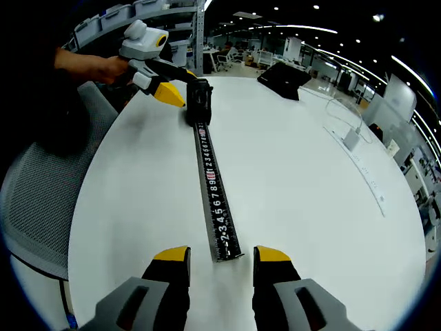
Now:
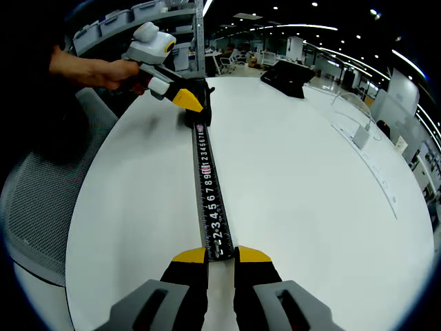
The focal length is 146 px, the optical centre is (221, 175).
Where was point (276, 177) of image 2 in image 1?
[271, 174]
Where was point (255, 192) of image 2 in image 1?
[252, 187]
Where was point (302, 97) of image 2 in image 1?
[297, 99]
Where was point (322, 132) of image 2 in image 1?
[314, 134]
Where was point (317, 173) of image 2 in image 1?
[308, 172]
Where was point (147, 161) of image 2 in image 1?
[150, 157]
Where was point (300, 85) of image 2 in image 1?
[295, 87]
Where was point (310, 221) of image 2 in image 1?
[301, 214]
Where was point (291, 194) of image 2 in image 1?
[284, 189]
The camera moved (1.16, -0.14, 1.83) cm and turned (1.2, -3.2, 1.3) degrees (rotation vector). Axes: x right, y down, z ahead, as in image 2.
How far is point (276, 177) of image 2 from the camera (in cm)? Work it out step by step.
Match in image 1: (271, 174)
Lens distortion: small
With the camera's turn undone = (271, 174) rotated by (-1.2, 3.2, -1.3) degrees = (280, 176)
Parallax in x = 280 - 276 = 4 px, too small to triangulate
Estimated depth ≈ 18.4 cm
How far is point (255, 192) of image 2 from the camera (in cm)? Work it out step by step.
Match in image 1: (252, 187)
Lens distortion: small
With the camera's turn undone = (252, 187) rotated by (-1.2, 3.2, -1.3) degrees = (261, 189)
Parallax in x = 261 - 255 = 6 px, too small to triangulate
Estimated depth ≈ 16.9 cm
